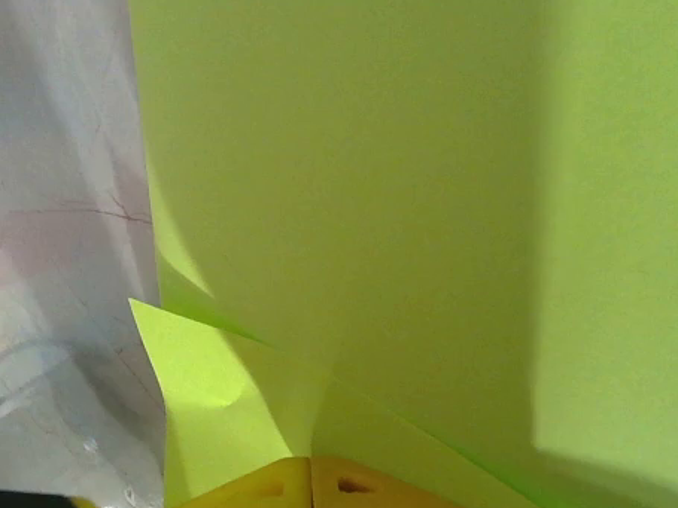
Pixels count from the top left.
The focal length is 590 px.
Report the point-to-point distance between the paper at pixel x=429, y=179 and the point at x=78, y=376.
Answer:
My estimate is 12.9cm.
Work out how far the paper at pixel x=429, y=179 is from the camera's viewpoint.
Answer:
Depth: 6.2cm.
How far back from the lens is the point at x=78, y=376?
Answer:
Somewhere near 15.4cm.
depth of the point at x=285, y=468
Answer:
Depth: 8.4cm.
